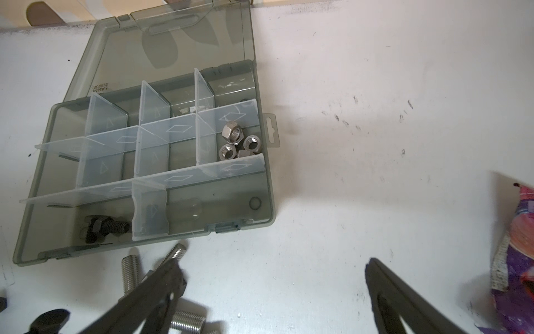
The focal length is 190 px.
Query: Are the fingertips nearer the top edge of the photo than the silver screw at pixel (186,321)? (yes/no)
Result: Yes.
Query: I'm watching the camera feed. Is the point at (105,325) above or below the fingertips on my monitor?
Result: Below.
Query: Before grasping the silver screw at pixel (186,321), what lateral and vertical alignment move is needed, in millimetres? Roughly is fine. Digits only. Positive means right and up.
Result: (-93, -145)
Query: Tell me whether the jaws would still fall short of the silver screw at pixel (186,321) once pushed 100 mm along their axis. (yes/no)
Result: No.
